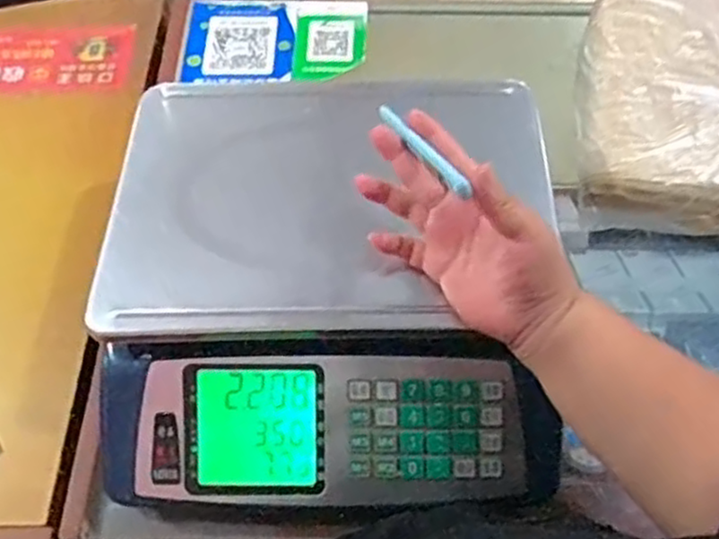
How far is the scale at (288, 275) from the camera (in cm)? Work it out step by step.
Endpoints: (98, 418), (560, 421)
Physical size ≈ 36.1 cm
Size in pixels = √((560 − 98)² + (421 − 418)²) = 462 px
Focal length ≈ 700 px
Depth = focal length × physical size / size in pixels = 700 × 36.1 / 462 = 54.7 cm
